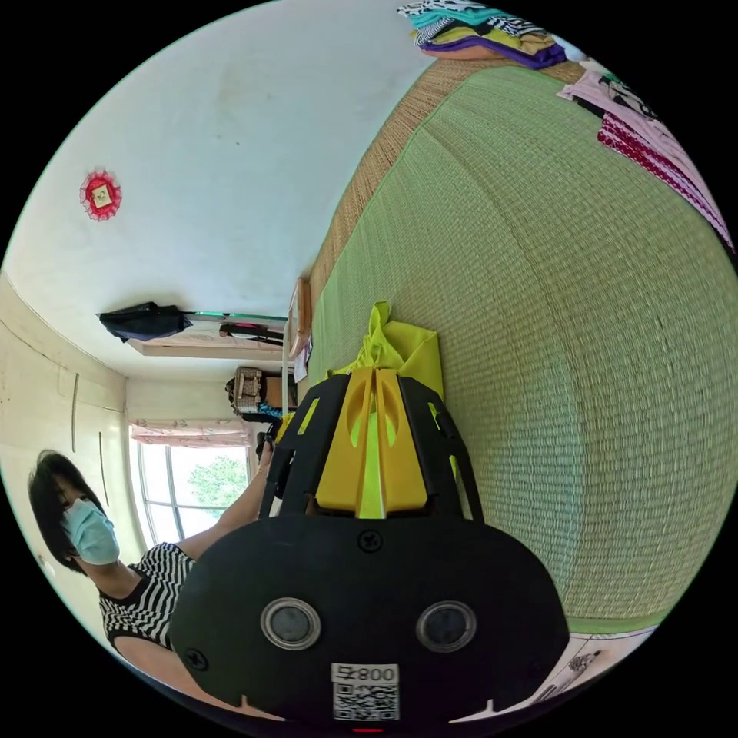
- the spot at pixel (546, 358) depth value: 13.9 cm
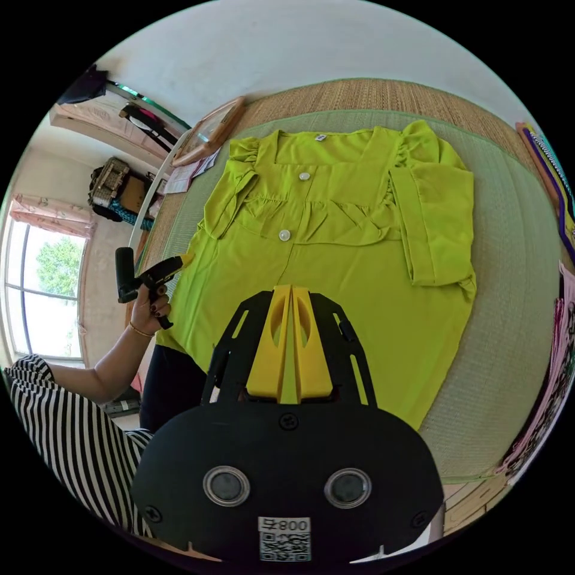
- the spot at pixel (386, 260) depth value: 21.8 cm
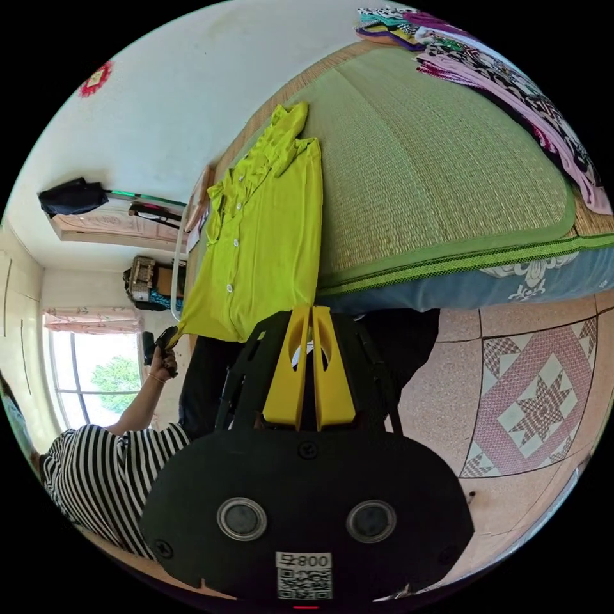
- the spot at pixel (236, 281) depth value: 43.6 cm
